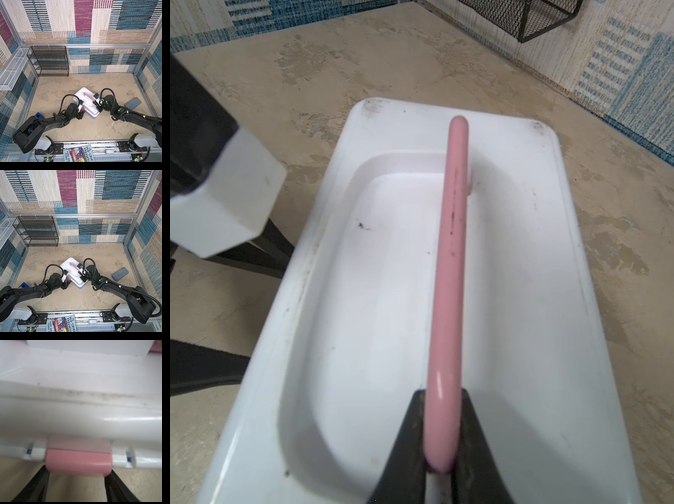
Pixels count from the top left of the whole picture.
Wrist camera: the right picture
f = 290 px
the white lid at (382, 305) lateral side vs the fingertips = left
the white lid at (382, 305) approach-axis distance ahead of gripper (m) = 0.04
